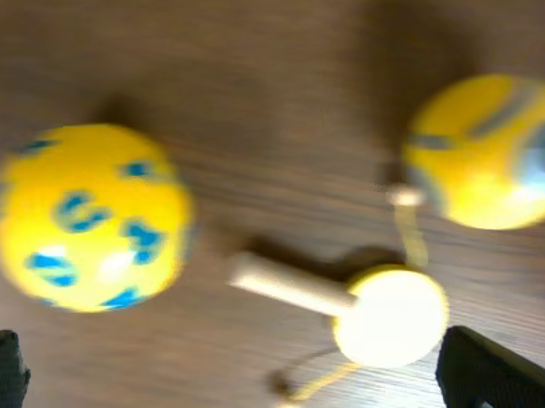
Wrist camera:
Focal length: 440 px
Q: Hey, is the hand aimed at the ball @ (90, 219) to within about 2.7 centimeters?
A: No
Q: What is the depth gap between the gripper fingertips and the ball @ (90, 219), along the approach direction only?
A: 3.9 centimeters
